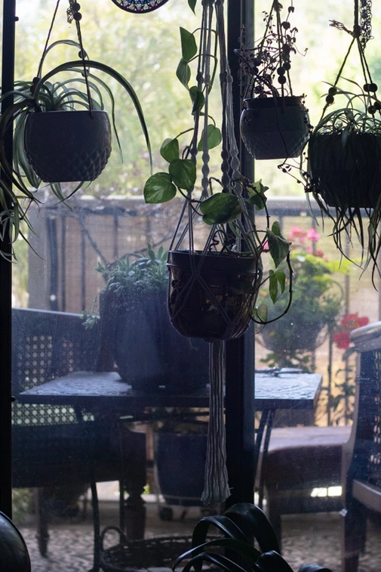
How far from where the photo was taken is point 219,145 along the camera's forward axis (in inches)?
81.7

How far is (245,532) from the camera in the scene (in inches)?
80.5

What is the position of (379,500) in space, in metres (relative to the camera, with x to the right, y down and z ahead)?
(0.49, 0.55, 2.14)

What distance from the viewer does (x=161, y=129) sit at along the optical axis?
7.07 feet

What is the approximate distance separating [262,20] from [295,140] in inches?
18.6

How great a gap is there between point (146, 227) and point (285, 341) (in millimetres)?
470

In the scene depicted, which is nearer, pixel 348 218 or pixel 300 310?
pixel 348 218

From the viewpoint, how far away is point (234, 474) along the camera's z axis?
208cm

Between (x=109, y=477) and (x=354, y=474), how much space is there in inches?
25.4

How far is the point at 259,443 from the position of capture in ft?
7.10

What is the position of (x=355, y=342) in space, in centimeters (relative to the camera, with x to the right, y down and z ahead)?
(43, 15, 214)

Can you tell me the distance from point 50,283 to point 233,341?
0.51m

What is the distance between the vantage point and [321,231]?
2.13m

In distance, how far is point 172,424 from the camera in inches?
84.8

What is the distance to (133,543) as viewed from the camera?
220 cm

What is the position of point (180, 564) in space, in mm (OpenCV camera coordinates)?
(-26, 731, 2182)

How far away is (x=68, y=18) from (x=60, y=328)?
0.80 m

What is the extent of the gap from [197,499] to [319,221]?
0.79 meters

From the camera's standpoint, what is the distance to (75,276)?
7.15ft

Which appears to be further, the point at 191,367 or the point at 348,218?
the point at 191,367
